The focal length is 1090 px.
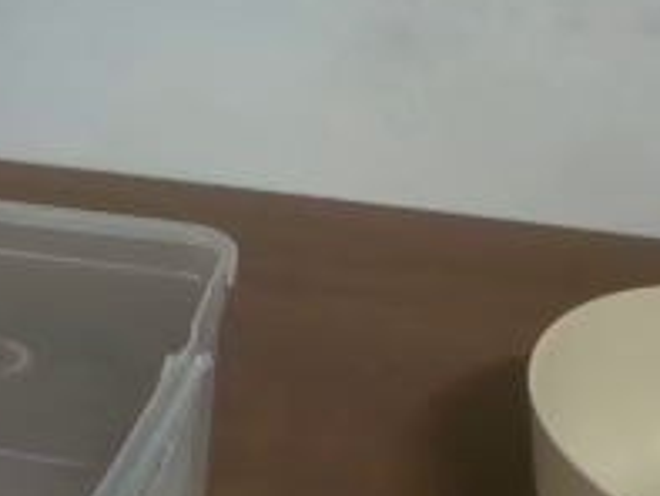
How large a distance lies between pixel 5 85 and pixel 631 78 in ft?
1.177

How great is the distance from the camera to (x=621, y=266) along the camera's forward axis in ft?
1.916

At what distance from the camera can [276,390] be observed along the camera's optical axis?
0.455 metres

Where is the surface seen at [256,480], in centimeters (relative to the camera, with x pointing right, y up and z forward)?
(-2.7, -8.7, 39.9)

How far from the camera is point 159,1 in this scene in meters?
0.612

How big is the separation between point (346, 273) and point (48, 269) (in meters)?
0.223

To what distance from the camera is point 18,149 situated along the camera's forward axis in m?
0.666

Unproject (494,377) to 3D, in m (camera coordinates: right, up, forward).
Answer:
(0.072, -0.057, 0.476)

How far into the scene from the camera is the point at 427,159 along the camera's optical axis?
24.52 inches

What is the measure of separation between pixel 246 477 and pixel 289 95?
279 millimetres

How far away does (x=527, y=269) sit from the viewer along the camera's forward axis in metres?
0.573

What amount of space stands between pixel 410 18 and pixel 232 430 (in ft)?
0.874

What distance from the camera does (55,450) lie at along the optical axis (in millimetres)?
394

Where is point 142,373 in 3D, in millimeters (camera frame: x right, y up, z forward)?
(-64, -44, 371)

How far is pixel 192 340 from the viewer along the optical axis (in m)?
0.306

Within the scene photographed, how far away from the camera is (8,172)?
65.5 cm
